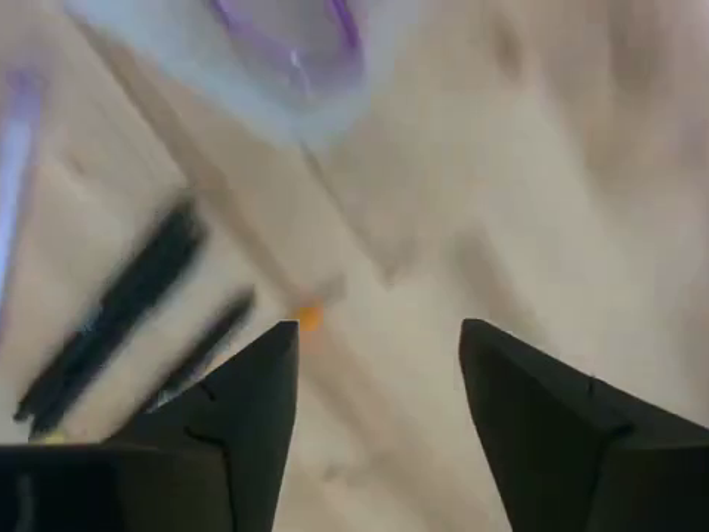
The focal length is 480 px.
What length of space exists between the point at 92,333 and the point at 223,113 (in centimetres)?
10.9

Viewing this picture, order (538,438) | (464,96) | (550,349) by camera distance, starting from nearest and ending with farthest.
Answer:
(538,438), (464,96), (550,349)

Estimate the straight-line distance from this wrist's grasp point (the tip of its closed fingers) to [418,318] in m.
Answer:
0.097

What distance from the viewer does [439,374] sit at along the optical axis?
0.706ft

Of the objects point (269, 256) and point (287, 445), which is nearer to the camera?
point (287, 445)

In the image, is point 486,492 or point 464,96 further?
point 486,492

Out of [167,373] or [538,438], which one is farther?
[167,373]

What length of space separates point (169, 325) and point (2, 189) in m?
0.083

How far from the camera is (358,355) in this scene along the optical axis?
0.211m

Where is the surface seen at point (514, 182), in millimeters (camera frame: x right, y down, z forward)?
(61, -32, 183)

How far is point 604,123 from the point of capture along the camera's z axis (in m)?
0.175

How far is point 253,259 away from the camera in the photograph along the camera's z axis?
194 mm

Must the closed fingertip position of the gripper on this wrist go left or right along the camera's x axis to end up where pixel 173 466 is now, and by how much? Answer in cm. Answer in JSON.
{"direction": "left", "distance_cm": 2.5}

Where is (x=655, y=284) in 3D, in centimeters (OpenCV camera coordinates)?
(12.4, 0.8, 19.9)

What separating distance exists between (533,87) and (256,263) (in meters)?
0.123

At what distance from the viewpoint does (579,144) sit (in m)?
0.177

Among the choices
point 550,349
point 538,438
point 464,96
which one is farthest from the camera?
point 550,349

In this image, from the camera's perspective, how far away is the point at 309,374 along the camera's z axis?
215 mm

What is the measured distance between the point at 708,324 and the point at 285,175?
0.188 meters

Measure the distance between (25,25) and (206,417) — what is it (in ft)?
0.559

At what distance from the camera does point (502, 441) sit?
8.6 centimetres

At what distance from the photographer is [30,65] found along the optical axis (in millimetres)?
166

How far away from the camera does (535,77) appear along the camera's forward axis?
0.169 m

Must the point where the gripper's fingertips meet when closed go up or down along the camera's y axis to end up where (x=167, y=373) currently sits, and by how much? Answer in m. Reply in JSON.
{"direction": "down", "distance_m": 0.030}

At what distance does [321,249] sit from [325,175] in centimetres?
3.0

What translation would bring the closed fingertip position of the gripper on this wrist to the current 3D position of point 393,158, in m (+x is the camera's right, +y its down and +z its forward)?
(0.006, -0.058, 0.070)

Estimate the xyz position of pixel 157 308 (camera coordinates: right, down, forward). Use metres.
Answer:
(-0.084, 0.018, 0.202)
